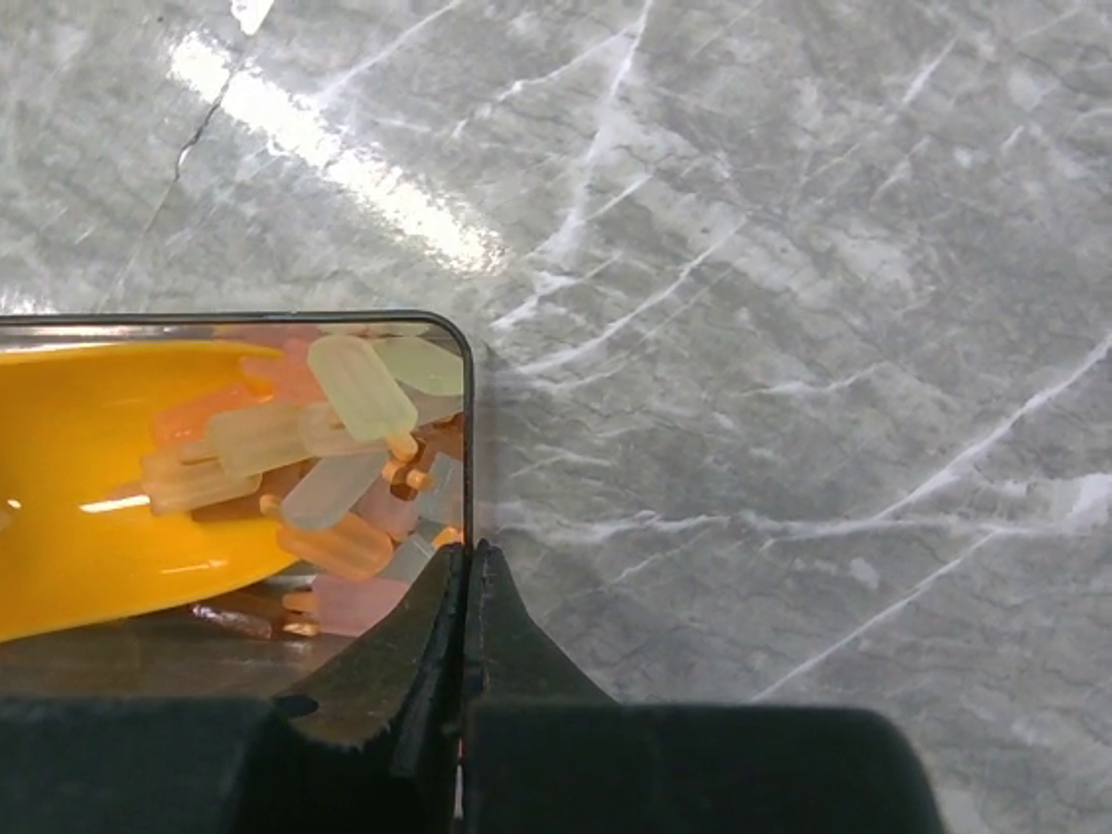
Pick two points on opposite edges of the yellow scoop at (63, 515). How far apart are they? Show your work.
Physical size ≈ 6.4 cm
Opposite edges: (50, 351), (73, 626)
Apparent size = √((73 − 50)² + (626 − 351)²) = 276 px
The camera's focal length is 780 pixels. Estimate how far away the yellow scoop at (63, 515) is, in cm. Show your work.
Distance = focal length × physical size / apparent size = 780 × 6.4 / 276 = 18.1 cm
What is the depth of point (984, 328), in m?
0.182
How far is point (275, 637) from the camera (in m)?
0.204
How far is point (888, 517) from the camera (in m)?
0.190
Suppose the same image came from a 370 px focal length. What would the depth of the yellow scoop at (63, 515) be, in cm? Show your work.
Distance = focal length × physical size / apparent size = 370 × 6.4 / 276 = 8.6 cm
